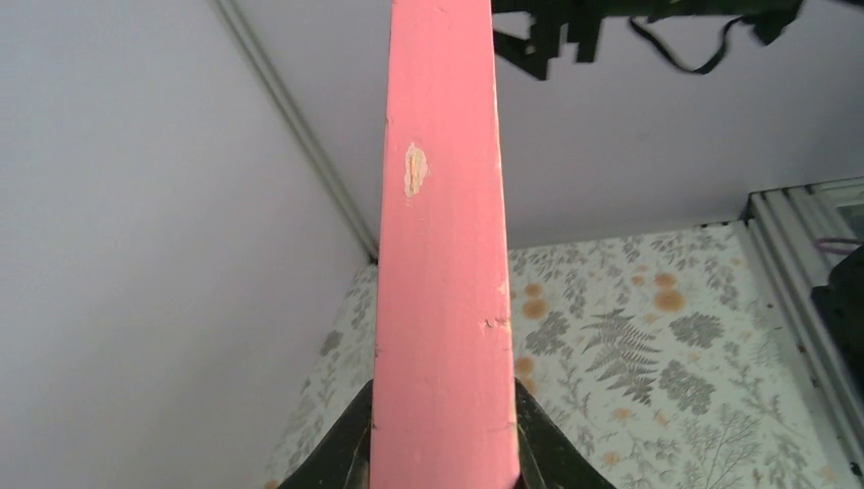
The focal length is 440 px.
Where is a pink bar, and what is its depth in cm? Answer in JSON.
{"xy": [442, 408], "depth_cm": 6.6}
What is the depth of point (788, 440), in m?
0.462
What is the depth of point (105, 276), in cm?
49.4
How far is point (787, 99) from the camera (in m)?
0.618
